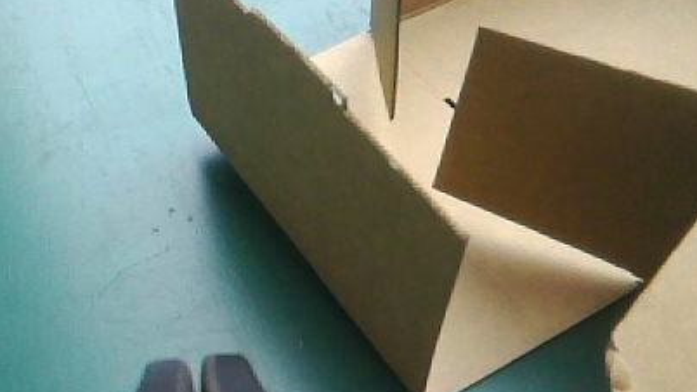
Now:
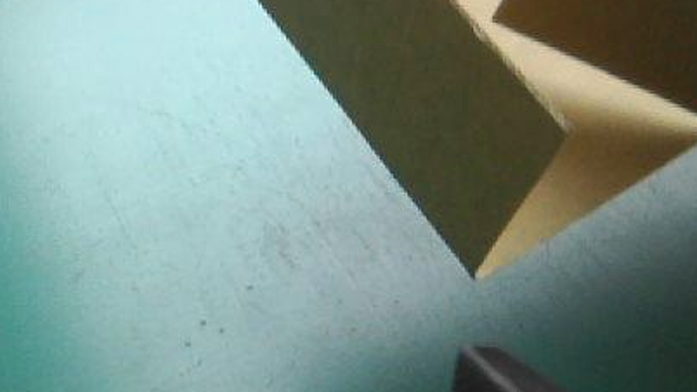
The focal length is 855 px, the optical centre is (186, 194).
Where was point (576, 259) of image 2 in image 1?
hidden
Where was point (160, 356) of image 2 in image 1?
[127, 240]
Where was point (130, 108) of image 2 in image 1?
out of view
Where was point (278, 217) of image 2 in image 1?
hidden
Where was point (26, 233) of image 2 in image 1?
out of view
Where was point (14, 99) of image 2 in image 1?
out of view
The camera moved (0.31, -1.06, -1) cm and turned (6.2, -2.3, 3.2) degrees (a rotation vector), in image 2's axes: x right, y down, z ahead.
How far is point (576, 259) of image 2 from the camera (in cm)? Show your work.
Same point in image 1: hidden, so can't triangulate
Estimated depth: about 40.0 cm
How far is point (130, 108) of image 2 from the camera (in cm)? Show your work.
Same point in image 1: out of view, so can't triangulate
Estimated depth: about 57.2 cm
